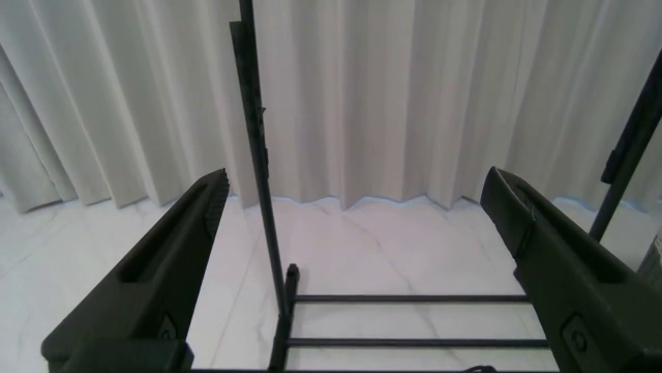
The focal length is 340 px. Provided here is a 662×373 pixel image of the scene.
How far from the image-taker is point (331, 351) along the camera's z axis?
32.77 inches

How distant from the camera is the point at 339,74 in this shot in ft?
3.782

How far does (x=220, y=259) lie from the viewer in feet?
3.732

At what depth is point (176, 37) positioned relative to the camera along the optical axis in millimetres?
1142

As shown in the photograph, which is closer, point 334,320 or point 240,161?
point 334,320

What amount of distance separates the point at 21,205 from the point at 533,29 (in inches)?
79.57

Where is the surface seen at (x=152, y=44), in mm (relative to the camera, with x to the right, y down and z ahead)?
(-620, -504, 1169)

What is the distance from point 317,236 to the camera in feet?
4.057

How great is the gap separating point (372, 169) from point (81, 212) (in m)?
1.214

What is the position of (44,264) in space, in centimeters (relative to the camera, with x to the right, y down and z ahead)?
(-96.9, 26.0, 113.4)

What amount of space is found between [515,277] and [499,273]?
4.7 cm

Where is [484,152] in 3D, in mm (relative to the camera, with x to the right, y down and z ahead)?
(592, -135, 1286)

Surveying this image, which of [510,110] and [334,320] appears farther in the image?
[510,110]

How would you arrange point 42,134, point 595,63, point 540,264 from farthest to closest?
point 42,134, point 595,63, point 540,264

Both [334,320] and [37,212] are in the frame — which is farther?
[37,212]

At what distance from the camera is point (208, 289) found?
1.016 metres

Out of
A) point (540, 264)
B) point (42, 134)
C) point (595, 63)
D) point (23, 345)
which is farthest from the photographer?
point (42, 134)

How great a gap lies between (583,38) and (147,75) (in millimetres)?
1492

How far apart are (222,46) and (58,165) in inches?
34.46

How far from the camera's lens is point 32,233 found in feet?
4.167

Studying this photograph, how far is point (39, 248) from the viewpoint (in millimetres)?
1203

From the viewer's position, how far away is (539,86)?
45.65 inches

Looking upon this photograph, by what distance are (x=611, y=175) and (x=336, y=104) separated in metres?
0.819
